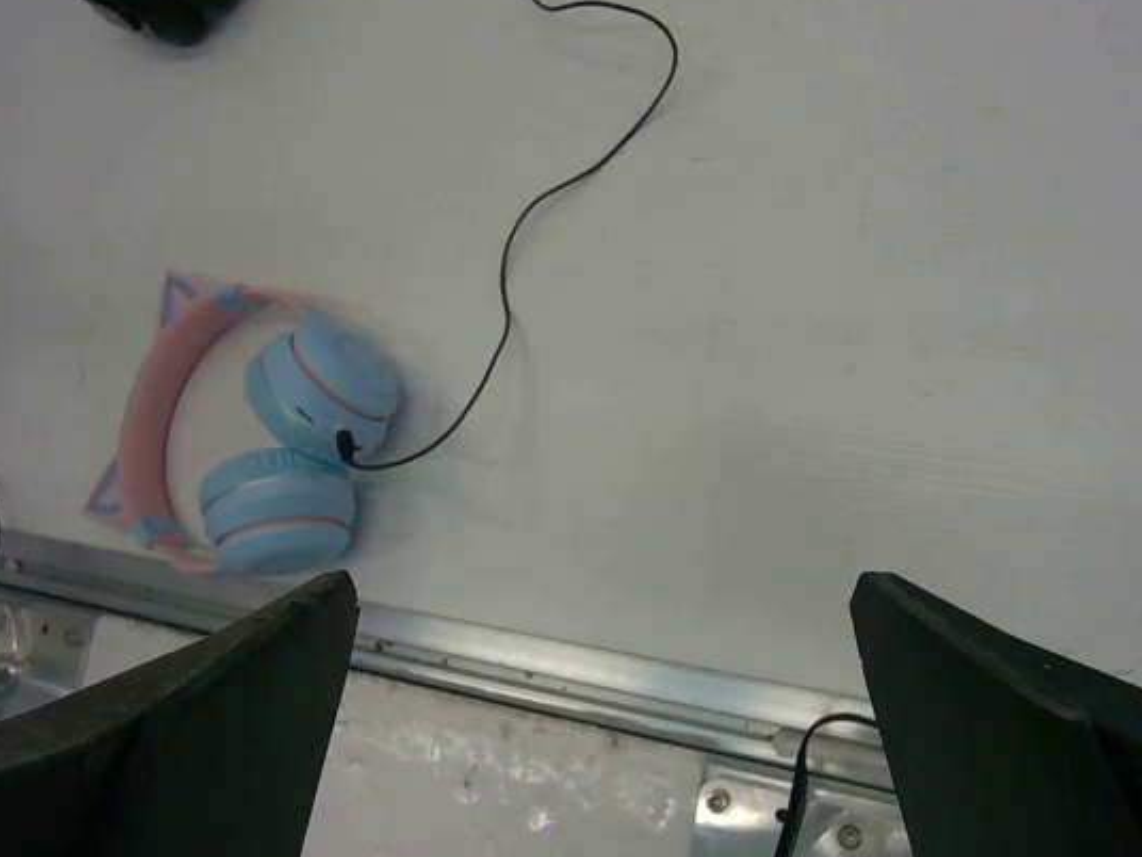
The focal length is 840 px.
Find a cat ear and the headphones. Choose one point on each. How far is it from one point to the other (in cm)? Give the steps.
Cat ear: at (105, 506), depth: about 56.3 cm
Headphones: at (275, 506), depth: about 43.5 cm
Gap across the image: about 16.8 cm
Depth gap = 56.3 - 43.5 = 12.8 cm
Distance = sqrt(gap across the image^2 + depth gap^2) = sqrt(16.8^2 + 12.8^2) = 21.1 cm
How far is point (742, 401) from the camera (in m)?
0.43
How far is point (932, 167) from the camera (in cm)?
42.1
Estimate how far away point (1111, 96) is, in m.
0.40
